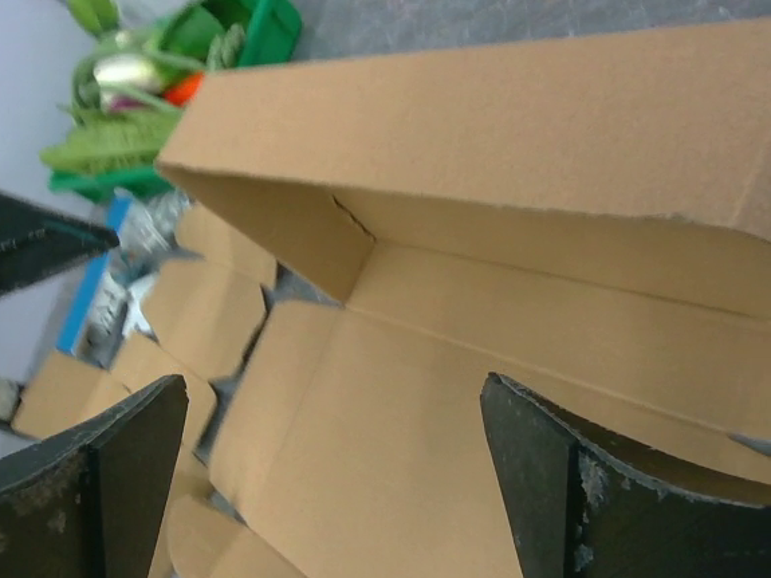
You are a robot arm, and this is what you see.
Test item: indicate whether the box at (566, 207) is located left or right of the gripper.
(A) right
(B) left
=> A
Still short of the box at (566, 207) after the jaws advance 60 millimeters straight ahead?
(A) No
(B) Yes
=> A
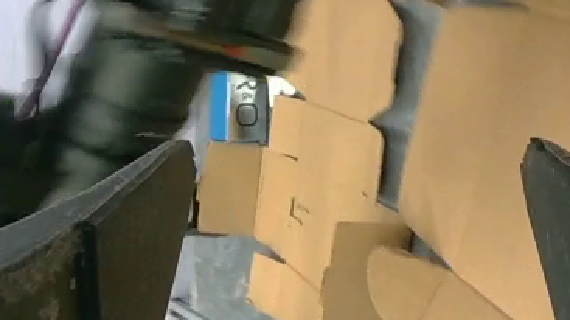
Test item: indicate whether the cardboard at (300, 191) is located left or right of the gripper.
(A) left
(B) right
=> A
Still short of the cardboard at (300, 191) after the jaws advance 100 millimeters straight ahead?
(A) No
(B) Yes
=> B
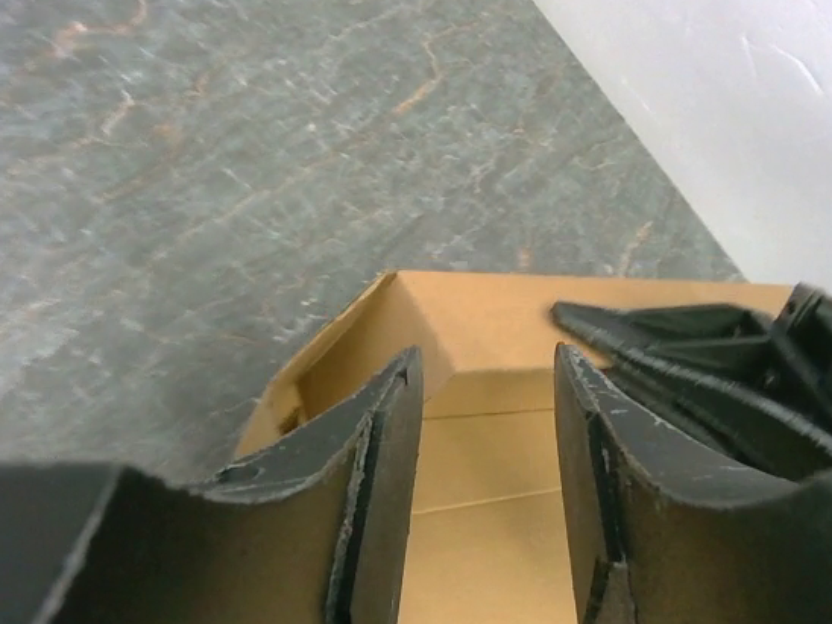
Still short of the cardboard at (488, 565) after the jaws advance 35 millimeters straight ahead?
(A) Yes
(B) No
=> B
